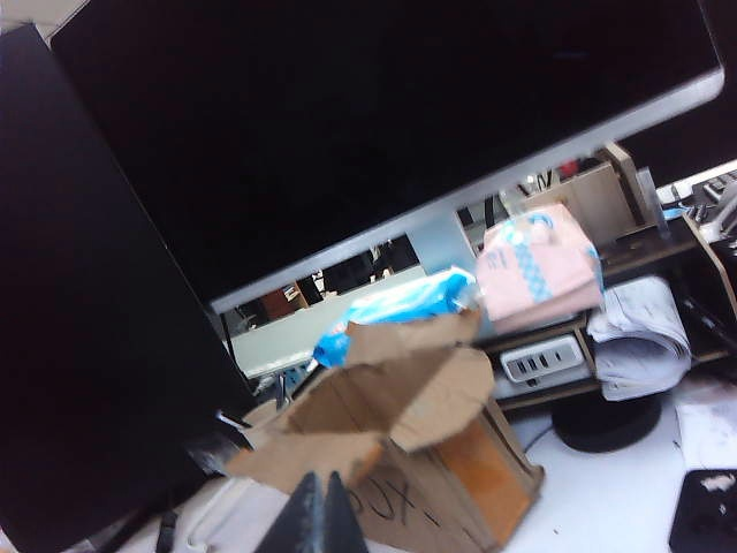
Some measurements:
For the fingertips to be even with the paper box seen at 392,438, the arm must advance 0.201 meters.
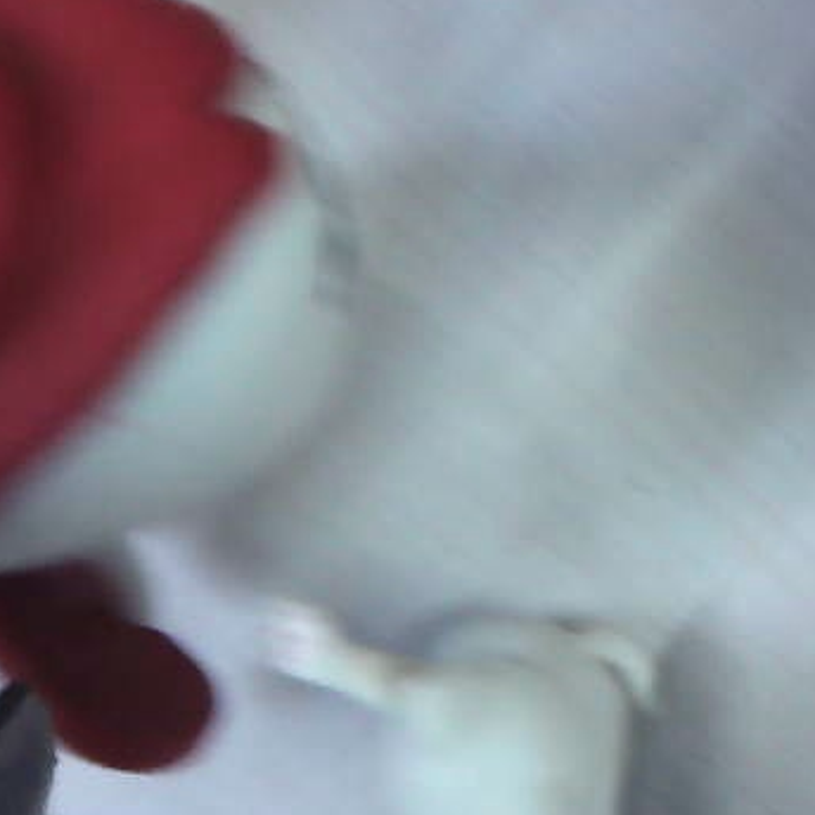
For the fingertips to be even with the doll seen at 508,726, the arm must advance 0.025 meters.
